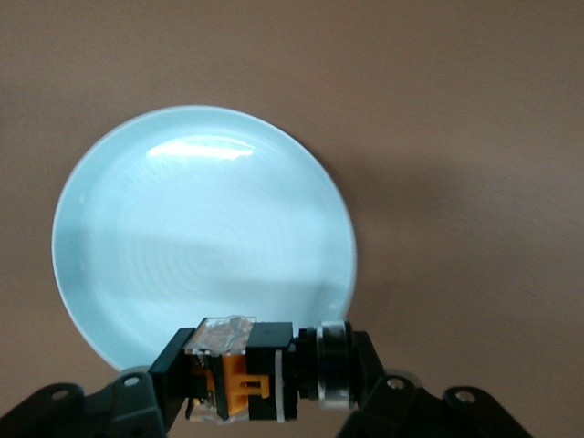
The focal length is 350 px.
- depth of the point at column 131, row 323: 23.7 centimetres.
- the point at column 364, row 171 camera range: 22.7 centimetres.
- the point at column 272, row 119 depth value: 22.1 centimetres.
